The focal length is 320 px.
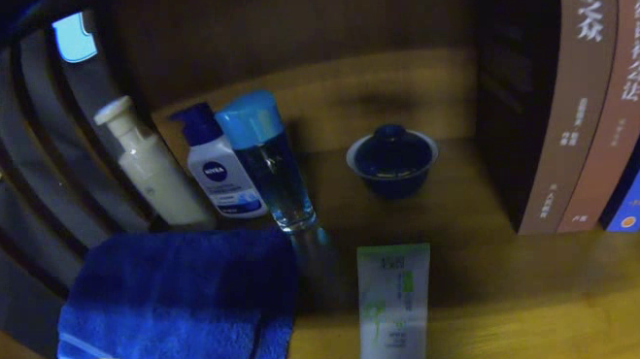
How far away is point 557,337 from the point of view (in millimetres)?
132

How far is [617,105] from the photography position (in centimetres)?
11.5

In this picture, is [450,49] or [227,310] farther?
[450,49]

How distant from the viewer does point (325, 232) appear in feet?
0.88

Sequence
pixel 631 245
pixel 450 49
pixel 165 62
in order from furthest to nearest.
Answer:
pixel 165 62
pixel 450 49
pixel 631 245

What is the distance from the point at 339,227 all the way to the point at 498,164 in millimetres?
154

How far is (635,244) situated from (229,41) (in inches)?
17.26

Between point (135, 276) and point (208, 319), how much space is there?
84mm

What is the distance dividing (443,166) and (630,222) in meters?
0.19

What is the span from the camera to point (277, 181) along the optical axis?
24.7cm

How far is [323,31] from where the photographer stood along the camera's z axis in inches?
11.11

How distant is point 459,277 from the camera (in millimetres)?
195

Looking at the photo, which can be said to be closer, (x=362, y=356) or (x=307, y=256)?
(x=362, y=356)

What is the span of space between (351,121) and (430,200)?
0.14 metres

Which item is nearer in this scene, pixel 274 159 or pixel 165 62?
pixel 274 159

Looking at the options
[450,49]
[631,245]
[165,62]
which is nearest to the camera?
[631,245]

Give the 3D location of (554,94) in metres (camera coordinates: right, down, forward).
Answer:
(0.113, -0.059, 0.127)

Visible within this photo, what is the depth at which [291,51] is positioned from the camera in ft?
0.99

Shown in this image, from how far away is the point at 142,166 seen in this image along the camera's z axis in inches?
10.01

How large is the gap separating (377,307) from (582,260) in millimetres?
163

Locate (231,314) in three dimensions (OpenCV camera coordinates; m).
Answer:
(-0.054, 0.082, 0.159)

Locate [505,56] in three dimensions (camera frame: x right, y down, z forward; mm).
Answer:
(121, -111, 186)

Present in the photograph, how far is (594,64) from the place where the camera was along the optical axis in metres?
0.11
